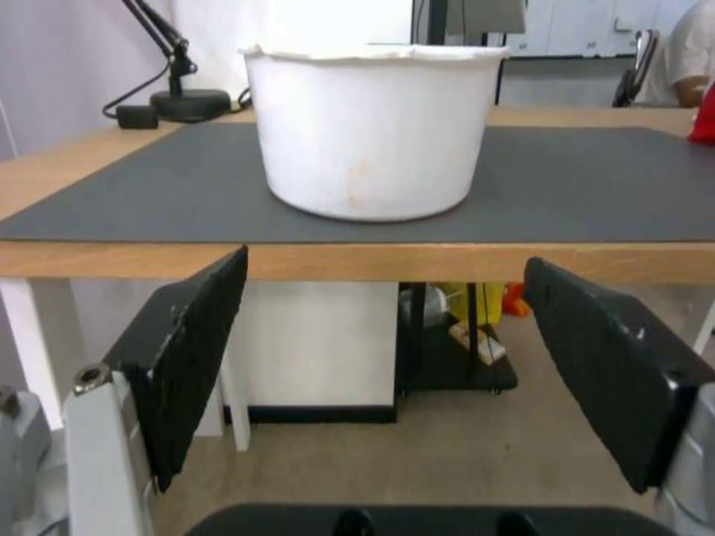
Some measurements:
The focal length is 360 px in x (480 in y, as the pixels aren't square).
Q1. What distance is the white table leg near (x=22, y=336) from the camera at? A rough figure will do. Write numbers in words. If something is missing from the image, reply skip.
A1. Thirty-five centimetres.

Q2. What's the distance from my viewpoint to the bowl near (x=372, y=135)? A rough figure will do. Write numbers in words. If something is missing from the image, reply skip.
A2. Twenty-six centimetres.

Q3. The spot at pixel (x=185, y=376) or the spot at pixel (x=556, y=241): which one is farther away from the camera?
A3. The spot at pixel (x=556, y=241).

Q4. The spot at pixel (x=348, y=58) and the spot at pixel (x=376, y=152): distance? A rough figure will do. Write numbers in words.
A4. Five centimetres.

